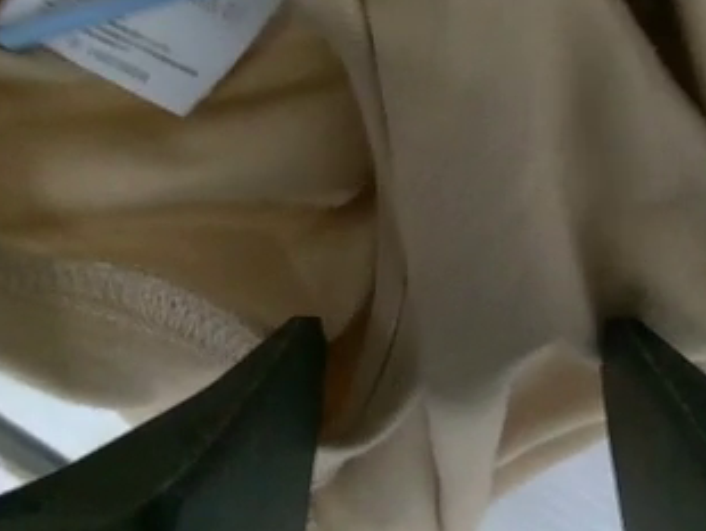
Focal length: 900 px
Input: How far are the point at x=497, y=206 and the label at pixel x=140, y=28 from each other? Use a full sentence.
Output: Going straight from the point at x=497, y=206 to the label at pixel x=140, y=28 covers 5.7 cm.
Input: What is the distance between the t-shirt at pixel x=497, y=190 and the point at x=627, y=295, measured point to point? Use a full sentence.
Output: The segment joining the t-shirt at pixel x=497, y=190 and the point at x=627, y=295 has a length of 3.0 cm.
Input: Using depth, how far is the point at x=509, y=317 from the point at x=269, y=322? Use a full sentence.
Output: A straight line from the point at x=509, y=317 to the point at x=269, y=322 would be 4.6 cm long.
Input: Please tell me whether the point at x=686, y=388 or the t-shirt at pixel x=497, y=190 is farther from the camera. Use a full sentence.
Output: Between the t-shirt at pixel x=497, y=190 and the point at x=686, y=388, the one that lies farther from the camera is the t-shirt at pixel x=497, y=190.
